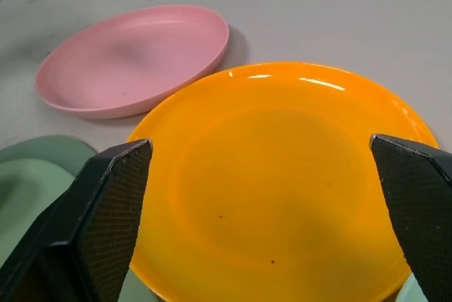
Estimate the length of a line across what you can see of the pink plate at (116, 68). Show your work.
Physical size ≈ 18.5 cm
Edges: (39, 94), (228, 31)
Size in pixels = √((228 − 39)² + (94 − 31)²) = 199 px
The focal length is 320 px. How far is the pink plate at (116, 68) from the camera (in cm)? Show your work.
Depth = focal length × physical size ÷ size in pixels = 320 × 18.5 ÷ 199 = 29.7 cm
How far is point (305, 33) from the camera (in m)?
0.308
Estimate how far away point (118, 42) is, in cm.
36.5
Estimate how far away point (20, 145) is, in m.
0.260
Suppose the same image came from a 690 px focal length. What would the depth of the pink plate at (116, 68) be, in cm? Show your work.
Depth = focal length × physical size ÷ size in pixels = 690 × 18.5 ÷ 199 = 64.1 cm
